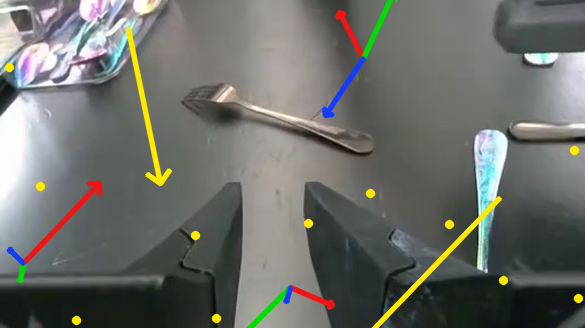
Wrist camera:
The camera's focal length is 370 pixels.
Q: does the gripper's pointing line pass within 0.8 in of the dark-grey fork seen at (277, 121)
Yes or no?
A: No.
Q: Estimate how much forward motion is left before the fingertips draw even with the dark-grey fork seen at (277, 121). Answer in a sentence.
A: For the fingertips to be even with the dark-grey fork seen at (277, 121), the arm must advance 7.3 in.
